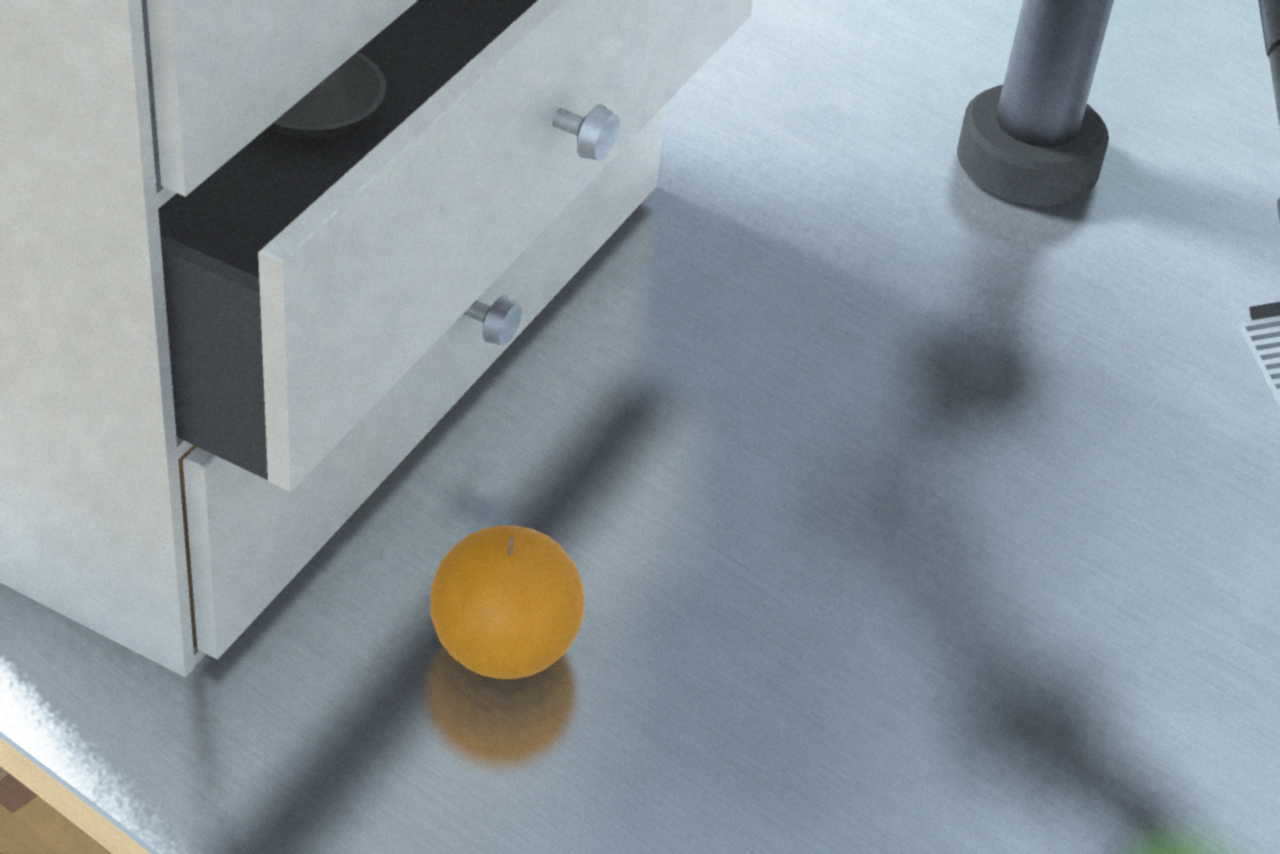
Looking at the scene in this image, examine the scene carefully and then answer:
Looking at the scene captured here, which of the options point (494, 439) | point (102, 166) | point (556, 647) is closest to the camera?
point (102, 166)

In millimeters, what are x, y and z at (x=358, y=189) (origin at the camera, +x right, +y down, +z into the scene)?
(-118, -100, 968)

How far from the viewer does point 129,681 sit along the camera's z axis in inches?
44.75

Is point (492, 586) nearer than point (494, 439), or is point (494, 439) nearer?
point (492, 586)

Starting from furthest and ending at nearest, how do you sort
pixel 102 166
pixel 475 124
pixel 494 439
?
1. pixel 494 439
2. pixel 475 124
3. pixel 102 166

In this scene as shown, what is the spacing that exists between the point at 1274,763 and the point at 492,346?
1.566ft

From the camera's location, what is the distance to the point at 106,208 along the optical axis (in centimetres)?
94.8

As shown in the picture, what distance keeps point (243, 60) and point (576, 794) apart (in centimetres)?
39.1

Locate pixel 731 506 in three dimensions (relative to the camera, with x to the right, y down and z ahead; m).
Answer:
(0.050, 0.043, 1.257)

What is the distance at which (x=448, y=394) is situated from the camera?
4.166 feet

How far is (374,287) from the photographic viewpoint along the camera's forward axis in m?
1.018

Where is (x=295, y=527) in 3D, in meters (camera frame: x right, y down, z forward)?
(-0.173, 0.051, 1.159)

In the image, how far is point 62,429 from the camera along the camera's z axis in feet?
3.487

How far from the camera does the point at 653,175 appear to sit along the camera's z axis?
1426 millimetres

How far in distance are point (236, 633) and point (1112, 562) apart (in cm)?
47.0

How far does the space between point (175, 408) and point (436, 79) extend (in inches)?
11.87

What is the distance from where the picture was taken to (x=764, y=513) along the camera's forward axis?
4.119ft

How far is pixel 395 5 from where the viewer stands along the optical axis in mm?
1034

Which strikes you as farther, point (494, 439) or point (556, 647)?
point (494, 439)

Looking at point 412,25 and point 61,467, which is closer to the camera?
point 61,467

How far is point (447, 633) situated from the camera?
3.690ft

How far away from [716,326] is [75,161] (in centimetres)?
50.7

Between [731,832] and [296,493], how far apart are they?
0.890 feet
